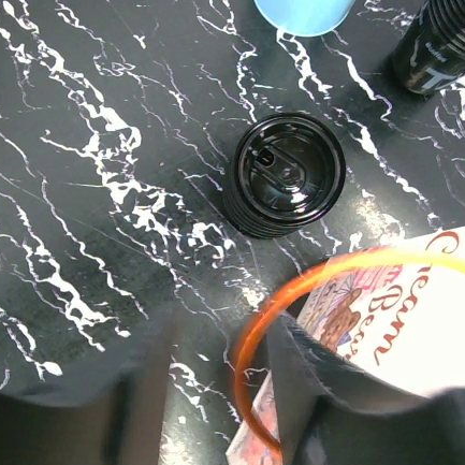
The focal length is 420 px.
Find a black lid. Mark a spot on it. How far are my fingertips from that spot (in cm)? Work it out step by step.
Where the fingertips would meet: at (222, 316), depth: about 14.9 cm
Black lid: at (289, 165), depth: about 34.0 cm
Forward = object depth - fingertip depth = 34.0 - 14.9 = 19.1 cm
Right of the fingertips: about 5.2 cm
Down from the fingertips: about -9.7 cm
Straight-line distance = sqrt(forward^2 + right^2 + down^2) = sqrt(19.1^2 + 5.2^2 + (-9.7)^2) = 22.0 cm
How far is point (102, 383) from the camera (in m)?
0.08
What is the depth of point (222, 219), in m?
0.40
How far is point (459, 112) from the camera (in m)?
0.43
